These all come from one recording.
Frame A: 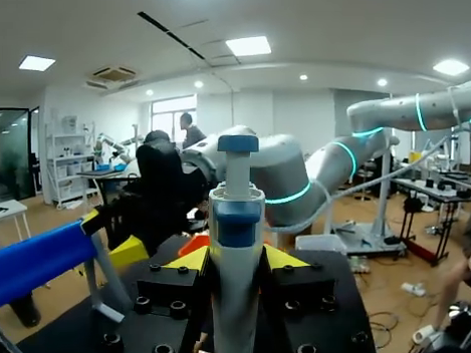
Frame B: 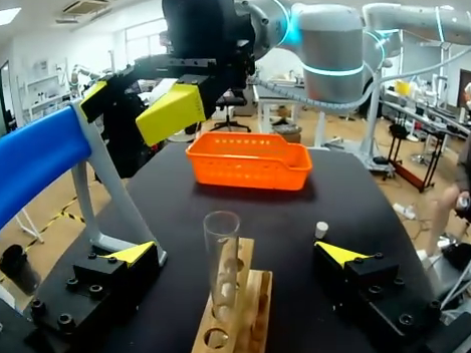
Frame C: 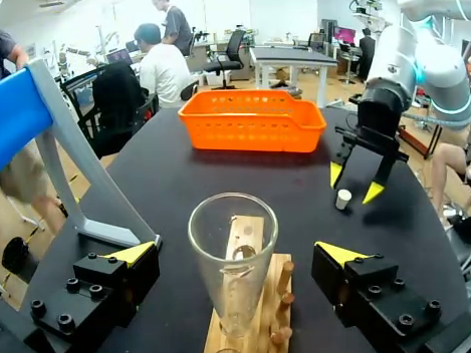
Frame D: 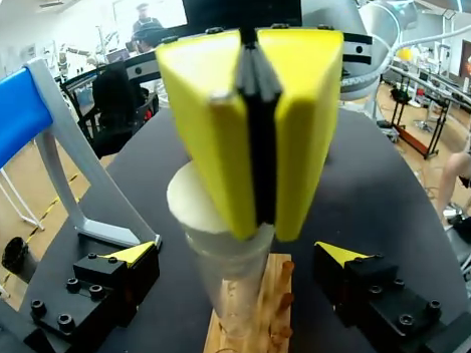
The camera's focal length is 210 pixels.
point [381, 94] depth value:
10.3 feet.
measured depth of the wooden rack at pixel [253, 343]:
0.5 feet.
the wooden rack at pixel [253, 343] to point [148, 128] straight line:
1.9 feet.
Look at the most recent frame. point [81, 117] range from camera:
3.3 feet.
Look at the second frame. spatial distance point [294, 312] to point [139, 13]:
17.8 feet.
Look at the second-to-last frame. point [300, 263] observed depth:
0.8 feet.
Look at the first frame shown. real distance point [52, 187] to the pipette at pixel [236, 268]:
16.2 feet.
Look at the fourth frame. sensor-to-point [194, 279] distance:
0.8 feet.
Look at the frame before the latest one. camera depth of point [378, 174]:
0.9 feet.
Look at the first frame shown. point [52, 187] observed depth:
10.5 feet.
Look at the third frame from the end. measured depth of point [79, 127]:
0.7 feet.
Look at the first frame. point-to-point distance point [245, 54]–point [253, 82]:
5.1 feet.
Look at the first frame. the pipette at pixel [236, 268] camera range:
0.3 feet.
